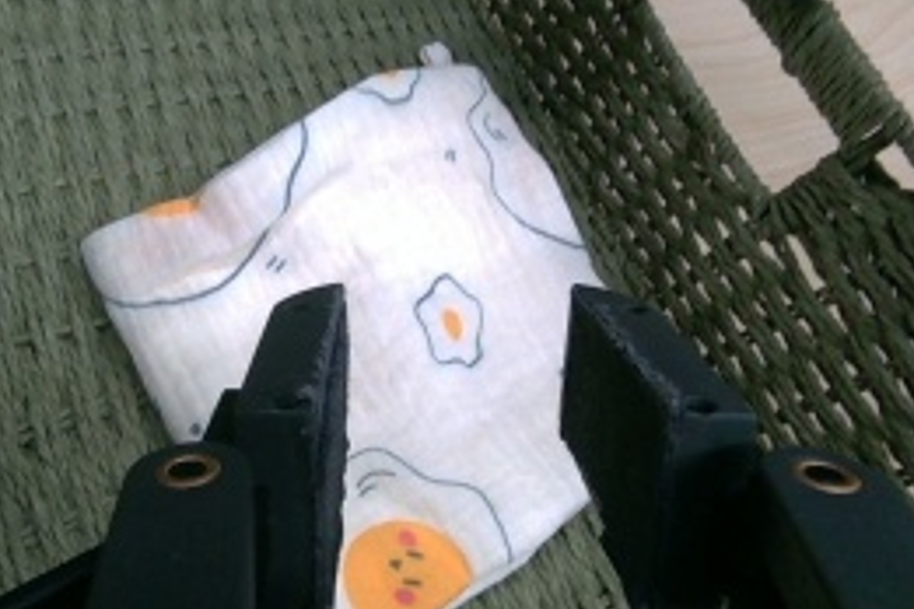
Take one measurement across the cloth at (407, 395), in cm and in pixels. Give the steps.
Actual size: about 14.0 cm
Endpoints: (265, 144), (507, 571)
Size in the image = sqrt((507 - 265)^2 + (571 - 144)^2) = 491 px
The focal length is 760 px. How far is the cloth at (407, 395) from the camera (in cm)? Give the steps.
Distance from the camera = focal length * actual size / size in the image = 760 * 14.0 / 491 = 21.7 cm
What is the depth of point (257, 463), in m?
0.07
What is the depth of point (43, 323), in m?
0.21
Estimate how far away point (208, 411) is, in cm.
20.4
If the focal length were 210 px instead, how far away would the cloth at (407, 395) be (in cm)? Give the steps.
Distance from the camera = focal length * actual size / size in the image = 210 * 14.0 / 491 = 6.0 cm
